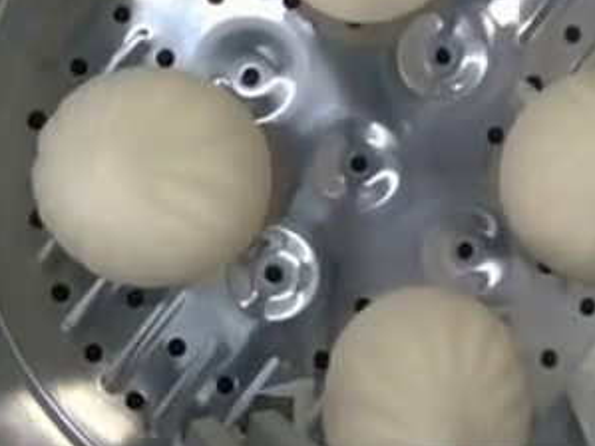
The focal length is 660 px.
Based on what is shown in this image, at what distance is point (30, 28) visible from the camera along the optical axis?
0.259 meters

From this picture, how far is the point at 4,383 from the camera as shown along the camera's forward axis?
24.3cm

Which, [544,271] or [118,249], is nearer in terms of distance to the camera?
[118,249]

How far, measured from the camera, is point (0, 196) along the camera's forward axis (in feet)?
0.845

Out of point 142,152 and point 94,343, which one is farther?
point 94,343

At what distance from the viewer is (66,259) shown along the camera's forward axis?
0.257 m

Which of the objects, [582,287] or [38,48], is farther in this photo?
[38,48]

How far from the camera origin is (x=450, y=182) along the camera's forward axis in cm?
24.1

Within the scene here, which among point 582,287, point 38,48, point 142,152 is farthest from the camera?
point 38,48

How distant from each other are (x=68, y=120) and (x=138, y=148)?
0.025 metres

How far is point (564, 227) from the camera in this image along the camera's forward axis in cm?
19.9

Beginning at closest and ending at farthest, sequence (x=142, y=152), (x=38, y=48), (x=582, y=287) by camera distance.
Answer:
(x=142, y=152) → (x=582, y=287) → (x=38, y=48)

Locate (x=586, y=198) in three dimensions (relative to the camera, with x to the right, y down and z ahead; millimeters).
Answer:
(89, -8, 193)

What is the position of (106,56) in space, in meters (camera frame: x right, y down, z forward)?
(-0.068, -0.060, 0.257)

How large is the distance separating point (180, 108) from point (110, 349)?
0.096m

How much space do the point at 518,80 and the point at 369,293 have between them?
0.097 m

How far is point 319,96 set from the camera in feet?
0.811

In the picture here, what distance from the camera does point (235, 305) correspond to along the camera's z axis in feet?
0.818

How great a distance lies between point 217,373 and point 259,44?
0.399ft

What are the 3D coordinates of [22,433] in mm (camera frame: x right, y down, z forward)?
(-90, 70, 236)

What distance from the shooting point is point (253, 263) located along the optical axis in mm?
249

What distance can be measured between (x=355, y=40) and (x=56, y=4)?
10.9 centimetres

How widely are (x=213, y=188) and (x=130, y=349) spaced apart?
3.12 inches
